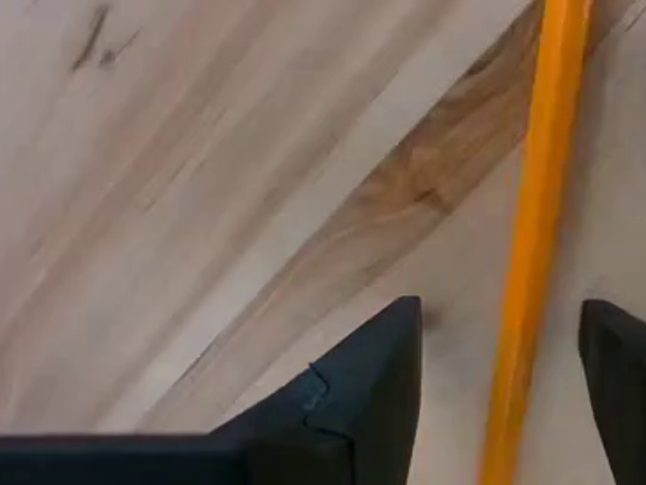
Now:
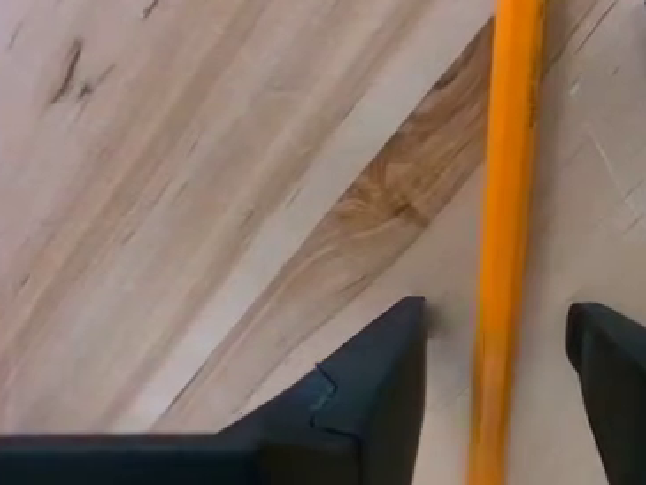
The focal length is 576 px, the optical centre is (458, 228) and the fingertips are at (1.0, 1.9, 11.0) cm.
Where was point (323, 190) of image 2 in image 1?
[346, 172]
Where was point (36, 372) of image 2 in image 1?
[49, 335]
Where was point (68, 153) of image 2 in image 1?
[89, 118]
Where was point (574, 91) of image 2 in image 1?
[610, 86]
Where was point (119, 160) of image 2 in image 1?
[142, 129]
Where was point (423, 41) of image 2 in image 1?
[458, 26]
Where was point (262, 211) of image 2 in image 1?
[285, 188]
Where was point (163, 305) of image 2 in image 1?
[181, 275]
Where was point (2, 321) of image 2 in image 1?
[16, 282]
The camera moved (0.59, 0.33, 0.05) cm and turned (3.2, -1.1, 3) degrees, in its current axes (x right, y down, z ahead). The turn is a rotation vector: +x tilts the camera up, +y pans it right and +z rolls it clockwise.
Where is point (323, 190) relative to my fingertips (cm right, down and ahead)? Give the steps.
In image 1: (346, 172)
Lens distortion: small
Corrected for the turn = (346, 172) rotated by (-3.2, 1.1, -3) degrees = (356, 210)
Parallax in x = 356 − 323 = 33 px
Pixels from centre = 356 − 458 = -102 px
Depth = (focal length × move right − pixels from centre × move ahead) / parallax = (576 × 0.59 − (-102) × 0.05) / 33 = (339.84 − (-5.1)) / 33 = 344.94 / 33 = 10.5 cm
Right of the camera = (x − centre x) × depth / focal length = (323 − 458) × 10.5 / 576 = -2.5 cm
Down from the camera = (y − centre y) × depth / focal length = (190 − 228) × 10.5 / 576 = -0.7 cm
Offset = (right, down, depth) − fingertips = (-2.5, -0.7, 10.5) − (1.0, 1.9, 11.0) = (-3.5, -2.6, -0.5) cm
Between the fingers? no
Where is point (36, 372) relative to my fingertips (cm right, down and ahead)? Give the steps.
In image 1: (49, 335)
Lens distortion: small
Corrected for the turn = (49, 335) rotated by (-3.2, 1.1, -3) degrees = (67, 388)
Parallax in x = 67 − 36 = 31 px
Pixels from centre = 67 − 458 = -391 px
Depth = (focal length × move right − pixels from centre × move ahead) / parallax = (576 × 0.59 − (-391) × 0.05) / 31 = (339.84 − (-19.55)) / 31 = 359.39 / 31 = 11.6 cm
Right of the camera = (x − centre x) × depth / focal length = (36 − 458) × 11.6 / 576 = -8.5 cm
Down from the camera = (y − centre y) × depth / focal length = (372 − 228) × 11.6 / 576 = 2.9 cm
Offset = (right, down, depth) − fingertips = (-8.5, 2.9, 11.6) − (1.0, 1.9, 11.0) = (-9.5, 1.0, 0.6) cm
Between the fingers? no
